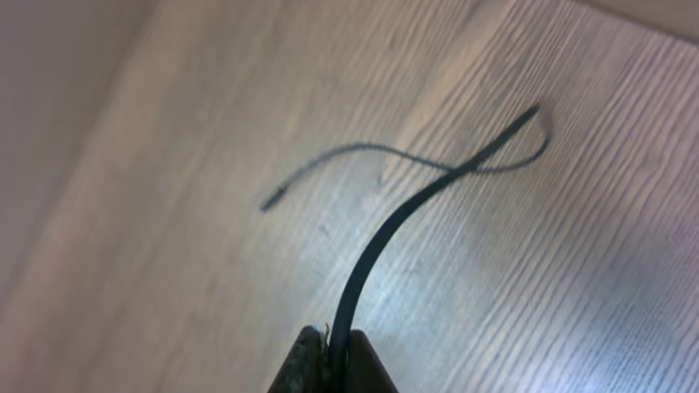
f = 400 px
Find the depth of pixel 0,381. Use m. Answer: 0.529 metres.
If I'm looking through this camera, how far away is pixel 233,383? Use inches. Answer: 18.0 inches.
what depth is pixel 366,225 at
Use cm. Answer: 44.0 centimetres.
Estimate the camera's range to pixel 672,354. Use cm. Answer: 37.1 centimetres.
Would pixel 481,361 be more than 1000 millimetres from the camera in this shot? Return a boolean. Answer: False
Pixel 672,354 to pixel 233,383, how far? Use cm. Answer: 44.8 centimetres.
